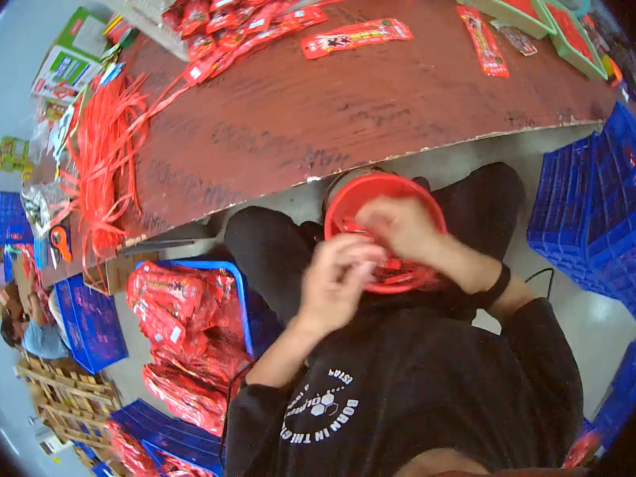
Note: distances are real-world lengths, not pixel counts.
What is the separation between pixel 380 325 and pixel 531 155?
90.0 centimetres

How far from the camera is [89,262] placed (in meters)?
0.607

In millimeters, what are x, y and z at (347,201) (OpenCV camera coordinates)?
(56, -70, 459)

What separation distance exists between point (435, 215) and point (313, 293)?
31.5 centimetres

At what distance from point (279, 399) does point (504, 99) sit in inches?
25.46

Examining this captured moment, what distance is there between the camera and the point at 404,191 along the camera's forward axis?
0.462 metres

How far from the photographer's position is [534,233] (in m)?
0.637

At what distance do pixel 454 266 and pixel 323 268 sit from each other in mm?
177

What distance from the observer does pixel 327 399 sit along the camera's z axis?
204 millimetres

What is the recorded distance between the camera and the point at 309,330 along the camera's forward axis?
0.271 meters

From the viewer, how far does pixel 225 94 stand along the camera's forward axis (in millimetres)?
426

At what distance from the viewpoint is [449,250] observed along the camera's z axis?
0.929ft

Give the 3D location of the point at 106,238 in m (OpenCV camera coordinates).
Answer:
(-0.553, 0.008, 0.461)

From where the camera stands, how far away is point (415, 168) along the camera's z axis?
71.6 cm

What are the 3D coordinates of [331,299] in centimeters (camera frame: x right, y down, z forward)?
(1.4, 6.4, 25.3)

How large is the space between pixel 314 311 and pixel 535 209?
0.899m

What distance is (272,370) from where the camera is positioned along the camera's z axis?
27.7 cm

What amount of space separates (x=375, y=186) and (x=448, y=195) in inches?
11.68

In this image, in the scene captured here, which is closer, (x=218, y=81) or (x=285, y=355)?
(x=285, y=355)
